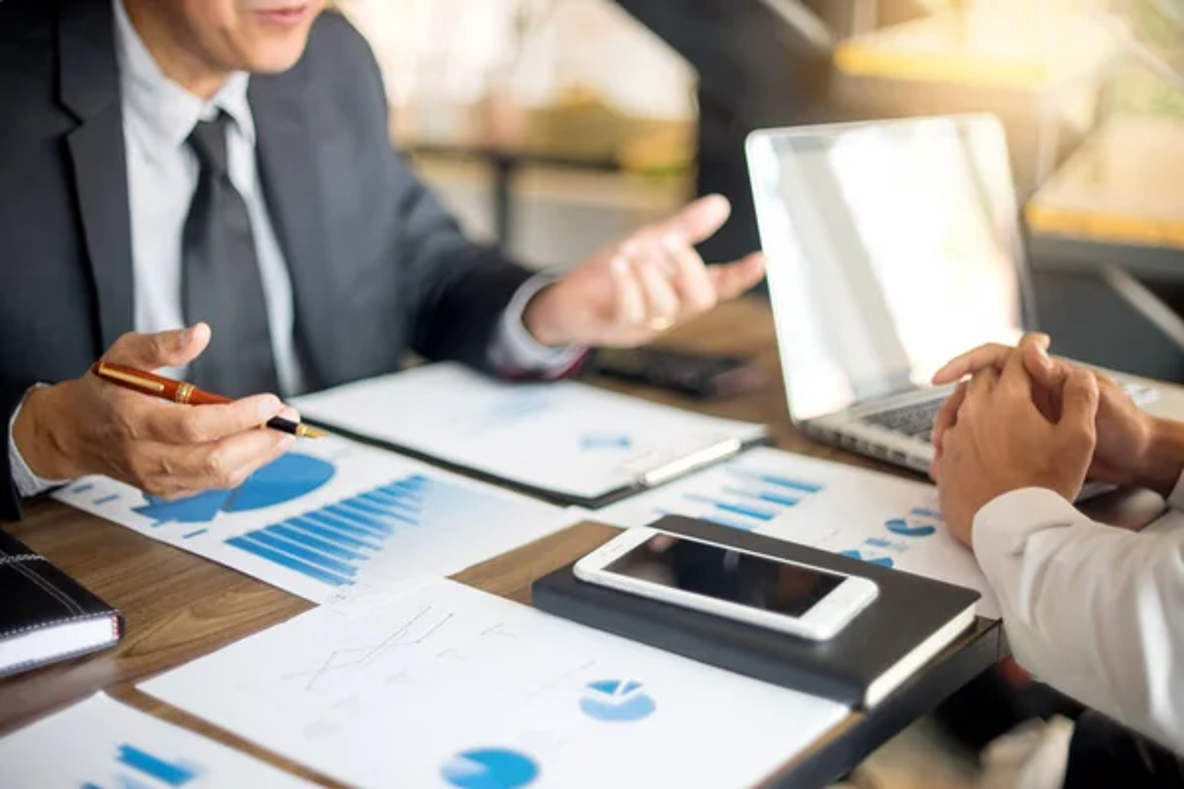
nearest to cam (the dark notebook on table @ (776, 651)|the printed chart paper @ (334, 521)):
The dark notebook on table
far object the white smartphone @ (729, 580) vs the laptop @ (887, 269):
The laptop
nearer of the clipboard @ (529, 430) and the spot at pixel (727, 675):
The spot at pixel (727, 675)
proximity winner the spot at pixel (940, 273) vs the spot at pixel (673, 592):
The spot at pixel (673, 592)
the spot at pixel (853, 170) observed depth:
1.367m
range the spot at pixel (727, 675) to the printed chart paper @ (334, 521):
0.292m
